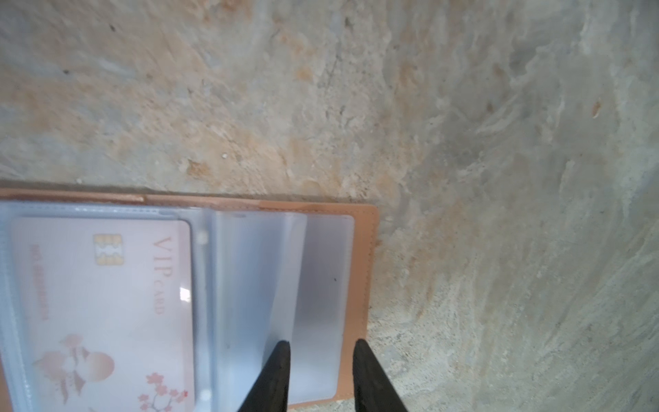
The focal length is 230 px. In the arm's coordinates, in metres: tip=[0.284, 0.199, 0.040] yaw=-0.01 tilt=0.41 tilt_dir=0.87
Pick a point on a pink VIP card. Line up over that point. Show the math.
Pink VIP card: pixel (104, 272)
Where the gripper would land: (307, 315)
Error right in the picture ~ -0.083 m
Error up in the picture ~ 0.030 m
Picture right, in the arm's axes = (cos(yaw), sin(yaw)) = (cos(-0.01), sin(-0.01)) = (1.000, -0.010)
Picture up, in the arm's axes = (-sin(yaw), cos(yaw)) = (0.010, 1.000)
Move = error right * picture right + error up * picture up = -0.083 * (1.000, -0.010) + 0.030 * (0.010, 1.000) = (-0.083, 0.031) m
New position = tip + move = (0.284, 0.199) + (-0.083, 0.031) = (0.201, 0.230) m
Distance to move = sqrt((-0.083)**2 + 0.031**2) = 0.089 m
Lined up before moving (within 0.02 m)? 0.089 >= 0.02, so no
